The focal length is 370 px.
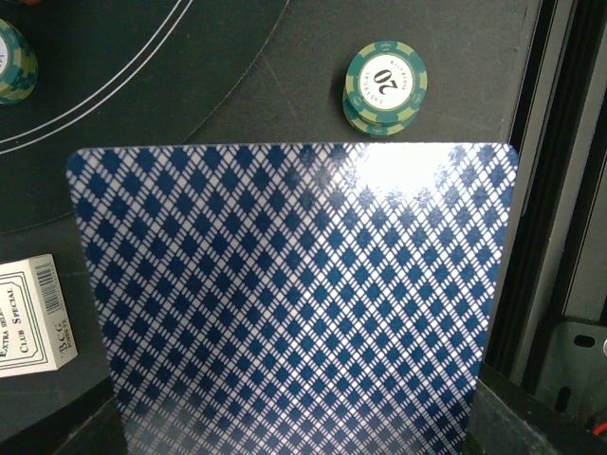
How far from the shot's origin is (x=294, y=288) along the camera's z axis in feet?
0.21

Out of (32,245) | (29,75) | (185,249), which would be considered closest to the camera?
(185,249)

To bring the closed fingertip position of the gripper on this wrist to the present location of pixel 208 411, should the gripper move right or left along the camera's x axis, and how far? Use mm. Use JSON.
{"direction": "left", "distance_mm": 19}

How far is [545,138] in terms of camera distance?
0.20m

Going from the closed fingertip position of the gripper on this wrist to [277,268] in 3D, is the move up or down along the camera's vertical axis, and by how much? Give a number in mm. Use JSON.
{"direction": "up", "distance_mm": 27}

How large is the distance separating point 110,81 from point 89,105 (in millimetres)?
18

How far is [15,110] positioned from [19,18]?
49 mm

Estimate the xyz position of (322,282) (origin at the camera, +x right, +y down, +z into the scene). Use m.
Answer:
(0.003, 0.009, 0.064)

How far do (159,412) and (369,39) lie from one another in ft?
0.64

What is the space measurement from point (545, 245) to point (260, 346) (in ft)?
0.64

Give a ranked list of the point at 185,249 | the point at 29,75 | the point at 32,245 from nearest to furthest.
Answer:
1. the point at 185,249
2. the point at 29,75
3. the point at 32,245

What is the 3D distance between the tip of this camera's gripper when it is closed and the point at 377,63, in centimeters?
14.8

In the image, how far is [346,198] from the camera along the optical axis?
6.0cm

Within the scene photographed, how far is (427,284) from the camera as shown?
0.07 metres

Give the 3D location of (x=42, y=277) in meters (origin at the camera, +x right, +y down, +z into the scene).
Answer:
(-0.148, 0.027, 0.209)

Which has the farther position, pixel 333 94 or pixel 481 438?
pixel 333 94

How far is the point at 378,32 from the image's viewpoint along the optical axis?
0.20 m

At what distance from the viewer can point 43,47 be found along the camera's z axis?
0.669 feet

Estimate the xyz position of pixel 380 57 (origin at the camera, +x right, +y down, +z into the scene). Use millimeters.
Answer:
(38, -85, 182)

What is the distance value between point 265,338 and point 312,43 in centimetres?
17.8

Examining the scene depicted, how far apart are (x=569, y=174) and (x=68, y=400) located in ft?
1.06

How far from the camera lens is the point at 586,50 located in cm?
19.3

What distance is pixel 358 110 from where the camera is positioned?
0.607 ft

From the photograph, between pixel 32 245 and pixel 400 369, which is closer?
pixel 400 369

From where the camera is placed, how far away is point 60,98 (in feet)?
0.68

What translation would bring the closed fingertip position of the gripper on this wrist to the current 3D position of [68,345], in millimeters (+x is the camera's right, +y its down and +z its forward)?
(-140, 35, 123)

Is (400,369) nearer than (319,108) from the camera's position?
Yes
